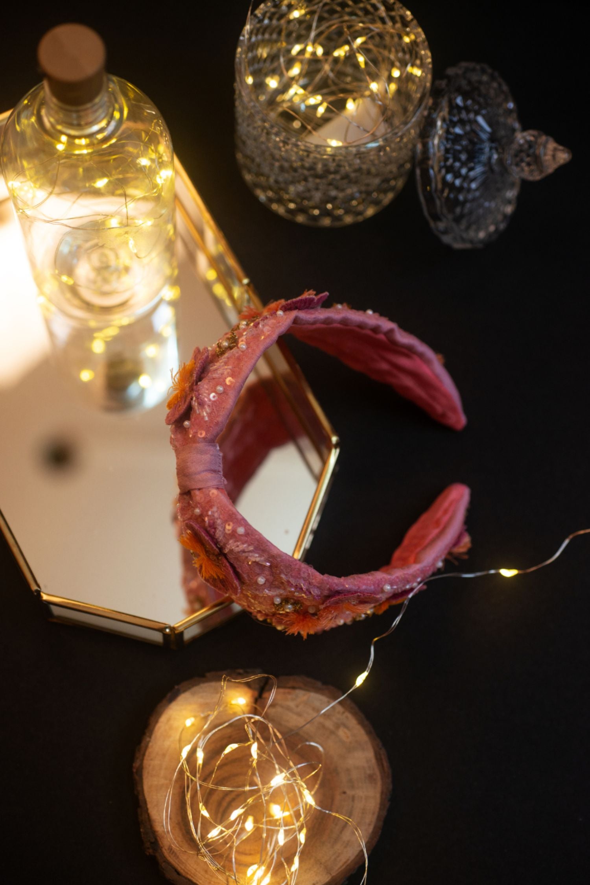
The camera is separated from the bottle neck by 0.542 m.
In reality, the ornate glass lid is 0.099 m wide.
The z-distance from the camera to the pink embroidered headband is 0.545 m.
